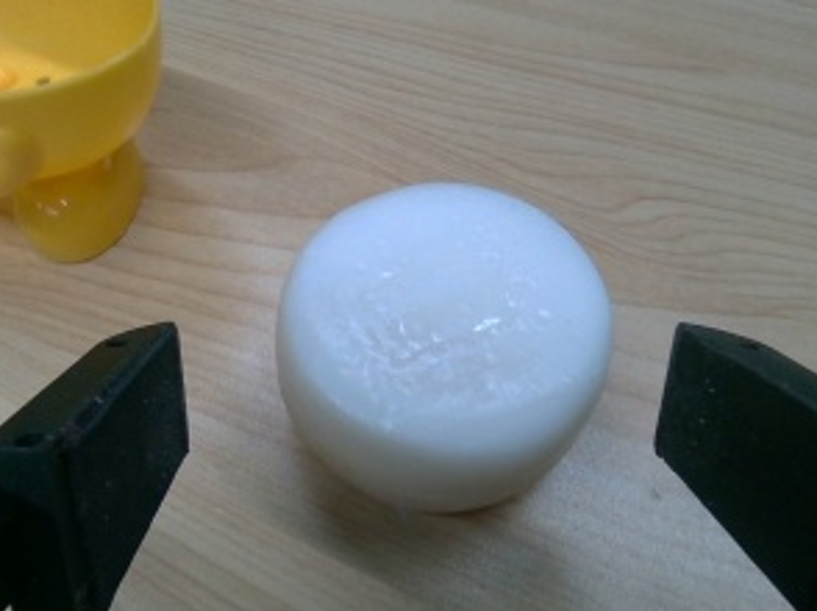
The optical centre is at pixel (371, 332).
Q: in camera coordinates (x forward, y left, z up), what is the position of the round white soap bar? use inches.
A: (4.4, -0.5, 0.1)
